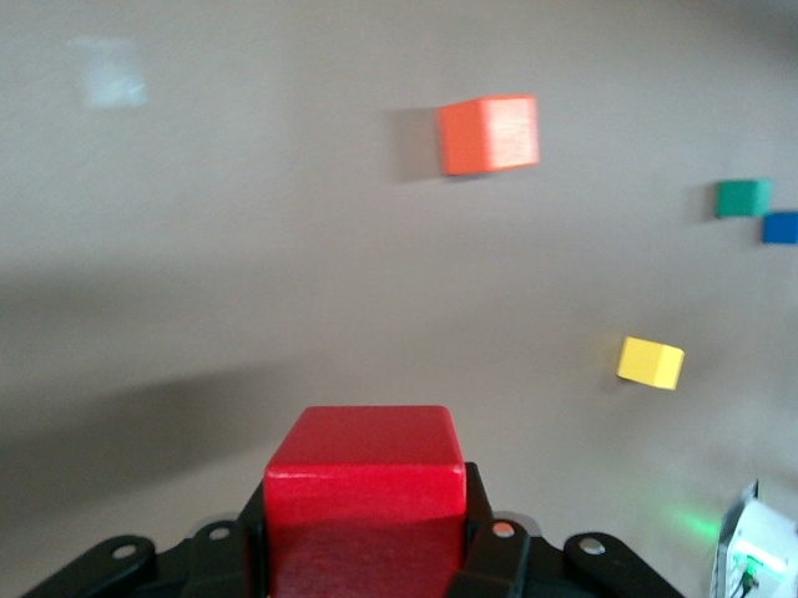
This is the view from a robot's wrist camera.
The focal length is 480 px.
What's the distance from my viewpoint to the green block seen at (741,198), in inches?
25.9 in.

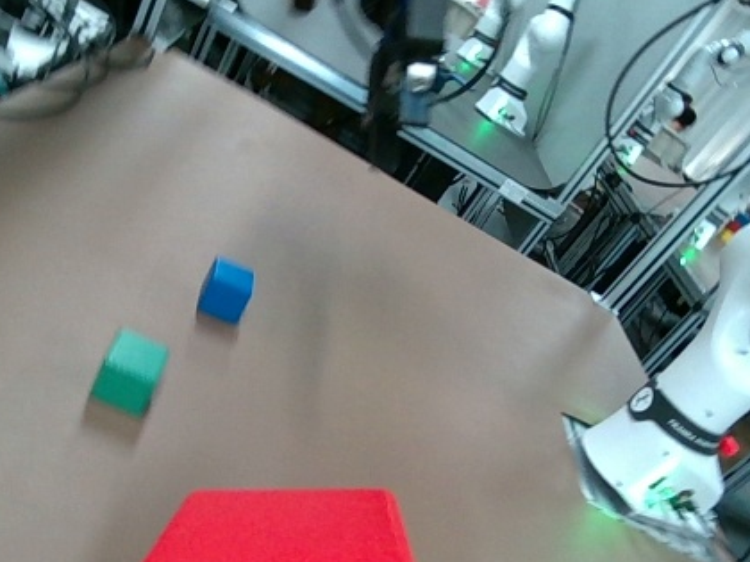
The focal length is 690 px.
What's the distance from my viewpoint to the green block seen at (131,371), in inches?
24.5 in.

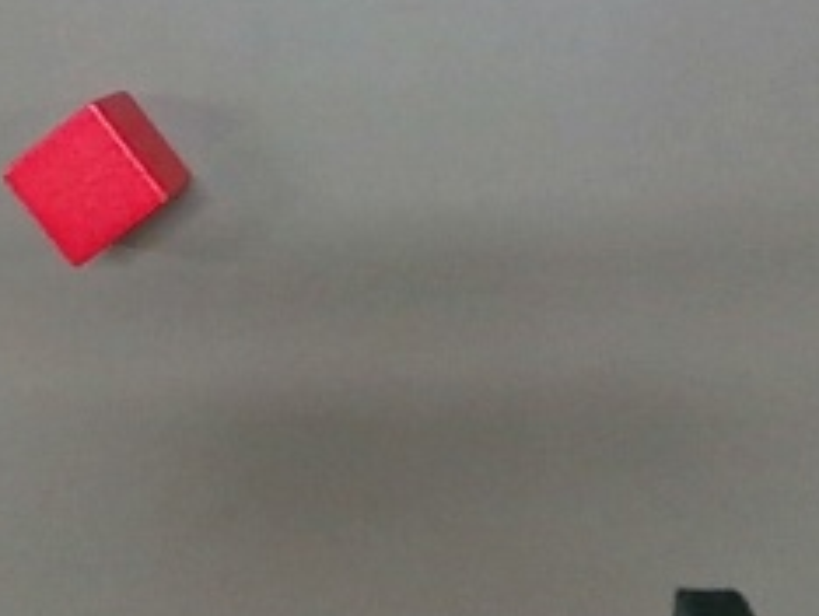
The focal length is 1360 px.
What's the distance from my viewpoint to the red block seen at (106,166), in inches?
20.8 in.

